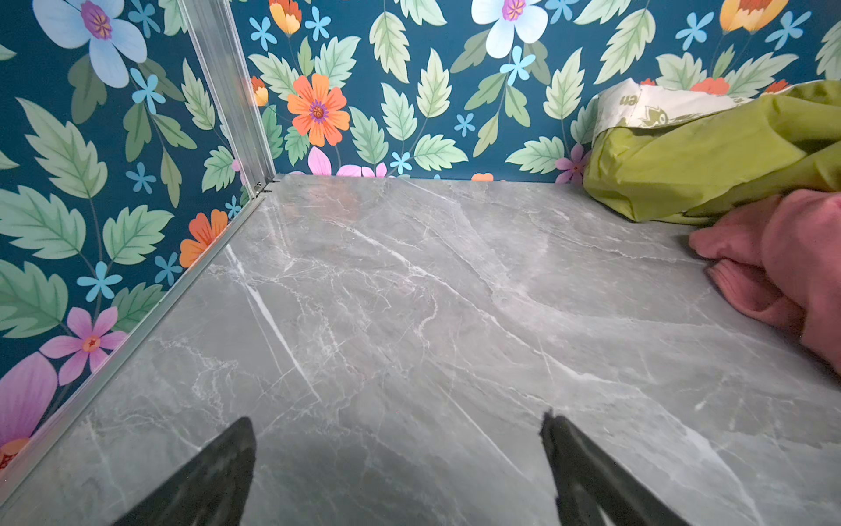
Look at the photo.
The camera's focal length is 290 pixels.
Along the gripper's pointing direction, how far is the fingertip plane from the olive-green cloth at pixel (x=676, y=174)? Estimated 21.0 centimetres.
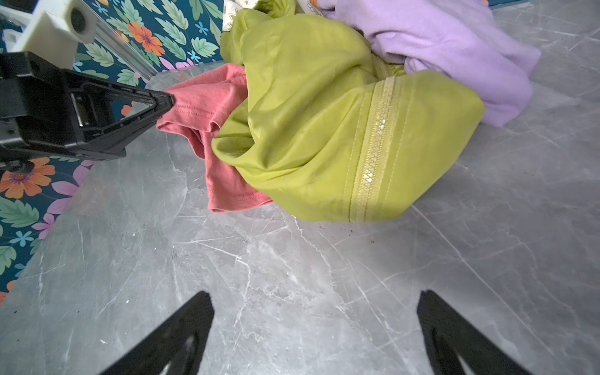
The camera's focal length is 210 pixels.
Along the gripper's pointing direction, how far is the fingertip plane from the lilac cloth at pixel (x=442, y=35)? Estimated 14.6 centimetres.
